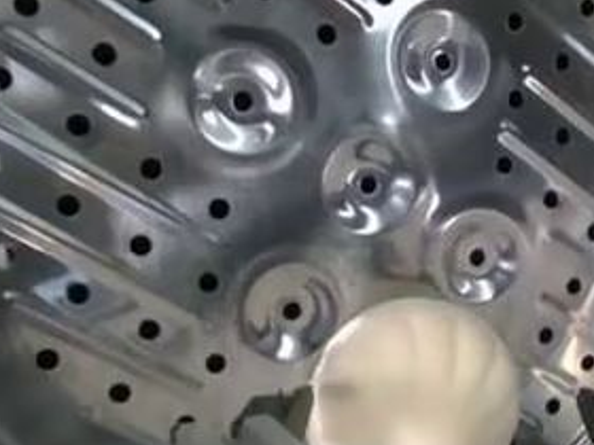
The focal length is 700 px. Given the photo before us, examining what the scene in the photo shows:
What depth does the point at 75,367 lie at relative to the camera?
0.784 ft

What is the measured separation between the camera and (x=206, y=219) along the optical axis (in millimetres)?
240

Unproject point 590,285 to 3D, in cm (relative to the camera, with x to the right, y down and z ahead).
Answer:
(12.1, 2.6, 27.1)

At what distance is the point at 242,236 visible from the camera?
24.3cm

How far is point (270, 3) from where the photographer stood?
9.20 inches

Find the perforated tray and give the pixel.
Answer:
[261, 121]

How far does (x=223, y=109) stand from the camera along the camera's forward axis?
0.774 feet

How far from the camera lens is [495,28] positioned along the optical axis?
24.9 cm

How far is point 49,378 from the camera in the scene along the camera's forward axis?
0.780 feet

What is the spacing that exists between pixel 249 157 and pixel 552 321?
13.7cm

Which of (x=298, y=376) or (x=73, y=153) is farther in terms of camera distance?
(x=298, y=376)

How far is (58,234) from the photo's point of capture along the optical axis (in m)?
0.232

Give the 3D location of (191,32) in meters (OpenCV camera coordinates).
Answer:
(-0.032, -0.060, 0.231)

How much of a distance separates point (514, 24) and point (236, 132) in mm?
110

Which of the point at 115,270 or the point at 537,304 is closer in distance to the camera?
the point at 115,270

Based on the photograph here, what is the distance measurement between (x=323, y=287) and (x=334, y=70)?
0.076 meters
